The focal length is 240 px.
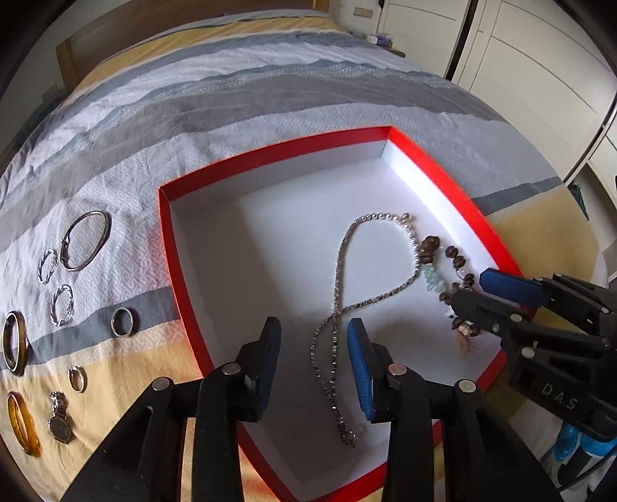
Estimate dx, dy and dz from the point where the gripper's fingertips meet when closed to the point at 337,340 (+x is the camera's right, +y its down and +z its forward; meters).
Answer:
(0.014, 0.011, 0.004)

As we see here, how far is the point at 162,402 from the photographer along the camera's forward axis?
0.056 meters

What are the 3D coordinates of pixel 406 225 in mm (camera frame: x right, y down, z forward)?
(74, -30, 179)

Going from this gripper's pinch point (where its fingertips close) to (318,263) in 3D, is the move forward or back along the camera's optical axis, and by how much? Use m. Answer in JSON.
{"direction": "forward", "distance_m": 0.026}

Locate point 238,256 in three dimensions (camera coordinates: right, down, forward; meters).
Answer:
(-0.050, -0.005, 0.153)

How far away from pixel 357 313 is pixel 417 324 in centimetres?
4.3

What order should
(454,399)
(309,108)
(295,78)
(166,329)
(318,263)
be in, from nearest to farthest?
(454,399) < (166,329) < (318,263) < (309,108) < (295,78)

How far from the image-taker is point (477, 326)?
0.444 feet

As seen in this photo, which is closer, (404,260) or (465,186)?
(404,260)

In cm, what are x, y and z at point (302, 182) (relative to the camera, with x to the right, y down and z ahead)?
(-1.0, -6.6, 18.8)

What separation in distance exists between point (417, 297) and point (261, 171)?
14.5cm

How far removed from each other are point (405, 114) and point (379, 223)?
21.1 cm

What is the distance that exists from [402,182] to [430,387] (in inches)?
7.24

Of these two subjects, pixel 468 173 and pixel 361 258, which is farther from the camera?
pixel 468 173

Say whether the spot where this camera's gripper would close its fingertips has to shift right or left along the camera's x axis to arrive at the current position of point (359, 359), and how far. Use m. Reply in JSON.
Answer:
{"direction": "right", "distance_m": 0.018}

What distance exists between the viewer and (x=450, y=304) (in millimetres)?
148

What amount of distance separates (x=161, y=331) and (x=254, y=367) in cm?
8.4

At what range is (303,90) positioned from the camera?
28.3 cm

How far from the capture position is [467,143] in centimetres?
26.3

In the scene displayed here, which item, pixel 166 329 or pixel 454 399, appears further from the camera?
pixel 166 329

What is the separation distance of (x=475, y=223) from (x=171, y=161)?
0.920 feet

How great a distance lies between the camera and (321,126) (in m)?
0.230

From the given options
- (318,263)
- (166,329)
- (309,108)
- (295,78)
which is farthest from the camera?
(295,78)

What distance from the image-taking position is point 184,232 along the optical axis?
0.154m

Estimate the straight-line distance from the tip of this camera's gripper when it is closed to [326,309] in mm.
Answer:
16

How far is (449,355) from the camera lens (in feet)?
0.439

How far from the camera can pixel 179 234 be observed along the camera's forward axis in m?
0.143
